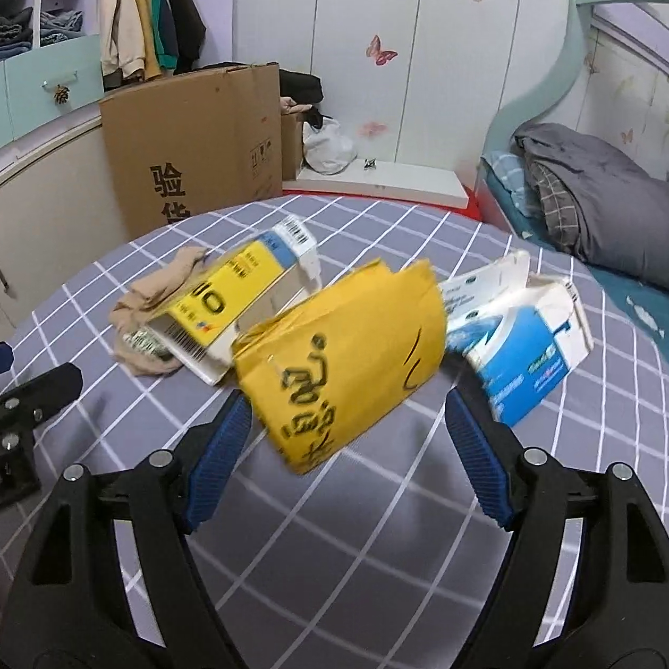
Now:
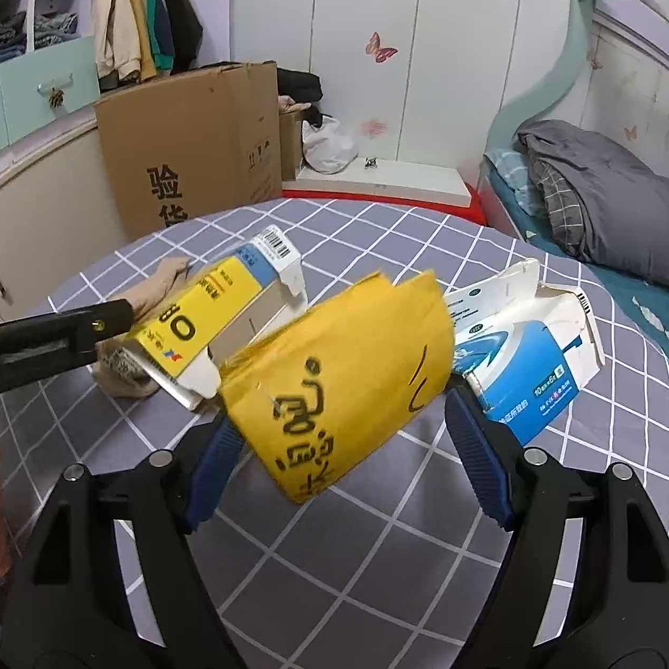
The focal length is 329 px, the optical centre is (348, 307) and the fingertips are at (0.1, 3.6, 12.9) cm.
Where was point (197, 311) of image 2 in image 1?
[226, 288]
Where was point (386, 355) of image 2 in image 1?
[384, 334]
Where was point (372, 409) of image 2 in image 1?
[371, 383]
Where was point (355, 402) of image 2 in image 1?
[356, 376]
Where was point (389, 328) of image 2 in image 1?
[387, 310]
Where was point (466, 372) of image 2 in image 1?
[465, 350]
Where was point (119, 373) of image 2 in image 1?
[142, 352]
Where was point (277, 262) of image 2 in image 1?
[297, 248]
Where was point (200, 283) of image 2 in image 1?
[227, 264]
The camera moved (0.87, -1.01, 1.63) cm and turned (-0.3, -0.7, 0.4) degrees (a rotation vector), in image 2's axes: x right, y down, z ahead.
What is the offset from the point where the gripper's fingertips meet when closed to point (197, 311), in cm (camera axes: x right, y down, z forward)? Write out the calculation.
Same point in image 1: (226, 288)
Lens distortion: too large to triangulate
Depth ~ 12.3 cm
Right of the camera ~ -6.1 cm
Down from the camera ~ 0.2 cm
From the fingertips = (right, down, depth) - fingertips = (-6.1, 0.2, 12.3) - (0.1, 3.6, 12.9) = (-6.2, -3.4, -0.6) cm
Would the fingertips close on that exact spot? no
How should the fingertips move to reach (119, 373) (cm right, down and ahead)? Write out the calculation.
Same point in image 1: (142, 352)
Lens distortion: too large to triangulate
Depth ~ 13.9 cm
Right of the camera ~ -12.0 cm
Down from the camera ~ 3.5 cm
From the fingertips = (right, down, depth) - fingertips = (-12.0, 3.5, 13.9) - (0.1, 3.6, 12.9) = (-12.1, -0.1, 1.0) cm
Would the fingertips close on that exact spot? no
